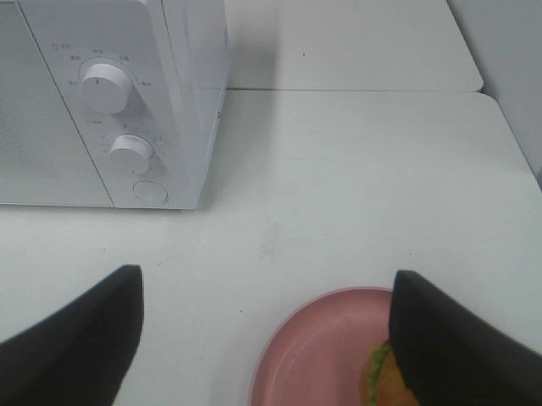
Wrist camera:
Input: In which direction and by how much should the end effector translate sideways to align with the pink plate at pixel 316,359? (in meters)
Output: 0.043 meters to the right
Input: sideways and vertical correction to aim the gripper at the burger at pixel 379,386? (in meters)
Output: 0.078 meters to the right and 0.163 meters down
